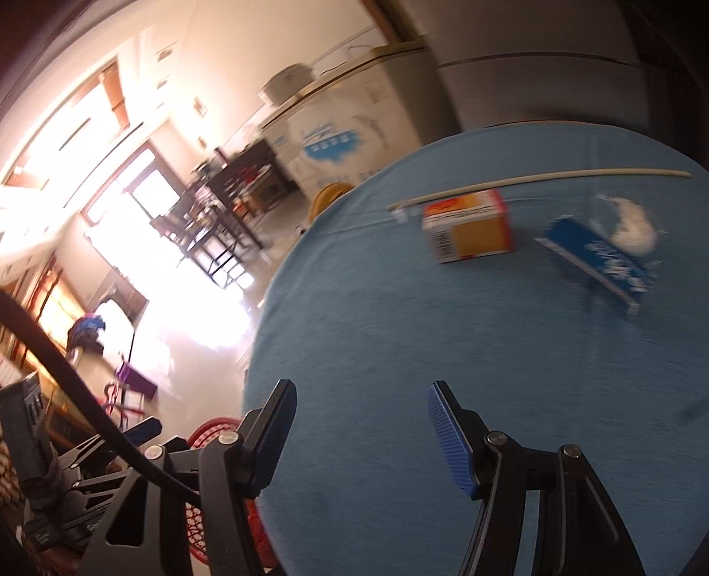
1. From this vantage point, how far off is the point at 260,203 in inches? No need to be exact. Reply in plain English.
121 inches or so.
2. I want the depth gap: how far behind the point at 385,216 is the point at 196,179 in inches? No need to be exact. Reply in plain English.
Approximately 144 inches.
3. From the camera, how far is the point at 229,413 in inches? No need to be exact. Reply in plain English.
Roughly 47 inches from the viewpoint.
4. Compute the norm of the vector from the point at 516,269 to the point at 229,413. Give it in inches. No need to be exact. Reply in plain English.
Roughly 54 inches.
